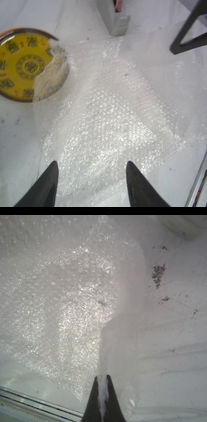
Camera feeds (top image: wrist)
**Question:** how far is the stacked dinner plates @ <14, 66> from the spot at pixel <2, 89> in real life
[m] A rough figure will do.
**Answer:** 0.05 m

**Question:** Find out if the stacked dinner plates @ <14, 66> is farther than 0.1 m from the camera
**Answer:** yes

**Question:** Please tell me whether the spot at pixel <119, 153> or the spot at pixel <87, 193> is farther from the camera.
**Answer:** the spot at pixel <119, 153>

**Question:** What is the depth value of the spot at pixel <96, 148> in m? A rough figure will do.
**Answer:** 0.24 m

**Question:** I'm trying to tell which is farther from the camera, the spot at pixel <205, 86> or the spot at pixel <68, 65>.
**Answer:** the spot at pixel <205, 86>

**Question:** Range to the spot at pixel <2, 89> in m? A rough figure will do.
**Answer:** 0.20 m

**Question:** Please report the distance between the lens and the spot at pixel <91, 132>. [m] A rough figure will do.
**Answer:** 0.24 m

